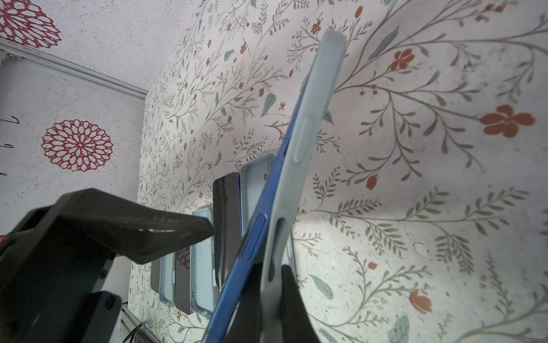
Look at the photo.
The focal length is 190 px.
(1) camera-to-spot at pixel (277, 125) minus camera-to-spot at pixel (45, 231)?
Solution: 14.0 centimeters
(2) I'd like the distance from the camera to the spot at pixel (74, 315).
Solution: 11.3 centimeters
(3) How much distance separates the camera from the spot at pixel (315, 193)?
Solution: 19.1 centimeters
